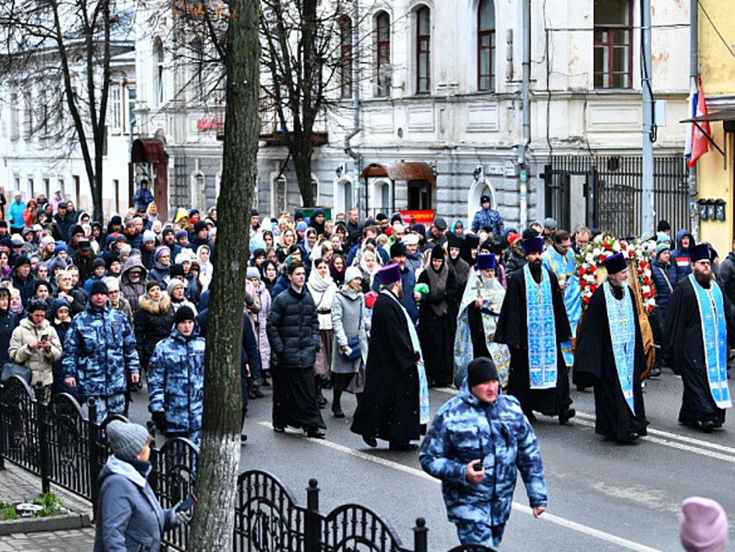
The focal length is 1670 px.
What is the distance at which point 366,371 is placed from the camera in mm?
15401

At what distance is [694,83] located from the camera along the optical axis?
28654 millimetres

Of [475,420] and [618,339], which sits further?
[618,339]

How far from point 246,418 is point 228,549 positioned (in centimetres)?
795

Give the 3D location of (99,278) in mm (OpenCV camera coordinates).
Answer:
(-3073, 32, 19246)

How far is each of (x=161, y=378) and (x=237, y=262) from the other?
4880 millimetres

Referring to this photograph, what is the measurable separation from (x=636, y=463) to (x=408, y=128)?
2399 cm

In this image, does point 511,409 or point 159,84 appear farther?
point 159,84

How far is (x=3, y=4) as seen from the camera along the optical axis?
983 inches

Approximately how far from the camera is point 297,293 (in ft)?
53.2

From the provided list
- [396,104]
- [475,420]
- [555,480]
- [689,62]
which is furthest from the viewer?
[396,104]

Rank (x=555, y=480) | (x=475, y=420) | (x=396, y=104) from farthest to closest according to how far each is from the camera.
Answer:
(x=396, y=104), (x=555, y=480), (x=475, y=420)

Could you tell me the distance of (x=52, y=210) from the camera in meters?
40.7

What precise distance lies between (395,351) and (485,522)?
5734mm

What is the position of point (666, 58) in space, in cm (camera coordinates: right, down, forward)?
(598, -435, 3337)

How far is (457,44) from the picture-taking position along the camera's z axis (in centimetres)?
3606

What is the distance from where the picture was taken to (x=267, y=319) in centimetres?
1718

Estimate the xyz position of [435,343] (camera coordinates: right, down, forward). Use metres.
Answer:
(0.79, 0.78, 19.41)

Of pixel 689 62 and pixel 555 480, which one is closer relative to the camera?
pixel 555 480

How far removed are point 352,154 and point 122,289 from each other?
20.6 metres

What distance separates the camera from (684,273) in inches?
833

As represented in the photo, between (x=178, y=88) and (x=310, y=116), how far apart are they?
16463 millimetres

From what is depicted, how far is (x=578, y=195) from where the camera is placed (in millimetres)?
33305
